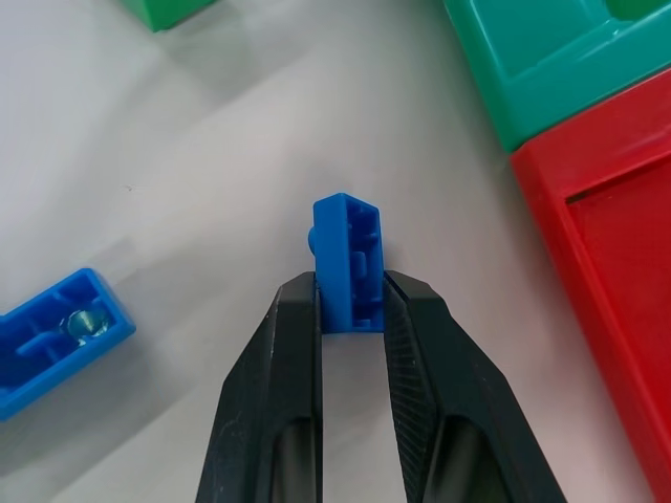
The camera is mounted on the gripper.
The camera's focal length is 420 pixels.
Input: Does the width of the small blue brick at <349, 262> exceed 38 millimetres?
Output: no
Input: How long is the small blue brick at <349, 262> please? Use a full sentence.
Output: In real life, the small blue brick at <349, 262> is about 31 millimetres long.
